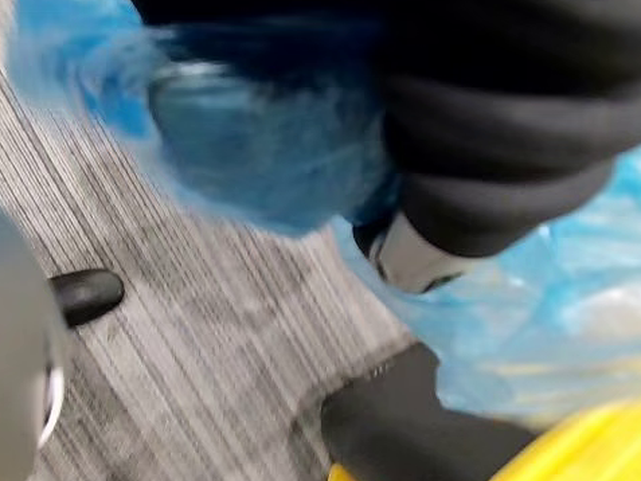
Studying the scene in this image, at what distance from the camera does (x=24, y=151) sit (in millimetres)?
512

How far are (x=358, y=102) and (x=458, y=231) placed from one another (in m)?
0.031

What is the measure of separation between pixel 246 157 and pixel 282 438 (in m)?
0.588

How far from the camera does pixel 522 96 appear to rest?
0.051 m

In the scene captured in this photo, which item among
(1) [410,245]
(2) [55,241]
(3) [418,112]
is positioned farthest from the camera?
(2) [55,241]

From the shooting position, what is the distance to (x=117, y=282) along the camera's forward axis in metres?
0.517

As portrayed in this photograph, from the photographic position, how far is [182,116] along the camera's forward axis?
0.079 m

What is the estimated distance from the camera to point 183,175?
90 mm

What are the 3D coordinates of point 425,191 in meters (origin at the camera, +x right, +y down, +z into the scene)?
(0.018, -0.008, 0.067)

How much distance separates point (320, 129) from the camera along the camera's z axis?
80mm

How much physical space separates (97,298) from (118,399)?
0.137 meters

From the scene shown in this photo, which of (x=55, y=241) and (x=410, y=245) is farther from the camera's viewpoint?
(x=55, y=241)

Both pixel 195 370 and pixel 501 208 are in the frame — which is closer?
pixel 501 208

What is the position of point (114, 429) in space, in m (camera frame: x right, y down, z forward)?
(-0.262, 0.242, 0.519)

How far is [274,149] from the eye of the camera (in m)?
0.083

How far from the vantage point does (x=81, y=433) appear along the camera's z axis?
0.507 meters

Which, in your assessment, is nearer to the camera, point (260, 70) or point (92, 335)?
point (260, 70)

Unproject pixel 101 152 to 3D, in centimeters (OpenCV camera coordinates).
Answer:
(-28.6, -11.5, 54.1)

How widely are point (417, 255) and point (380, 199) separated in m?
0.016

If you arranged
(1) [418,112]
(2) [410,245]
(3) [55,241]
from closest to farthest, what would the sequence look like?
(1) [418,112]
(2) [410,245]
(3) [55,241]

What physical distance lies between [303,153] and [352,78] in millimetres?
18

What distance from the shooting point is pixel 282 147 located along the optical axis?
0.083 meters

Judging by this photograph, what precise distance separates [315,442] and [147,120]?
2.007 ft
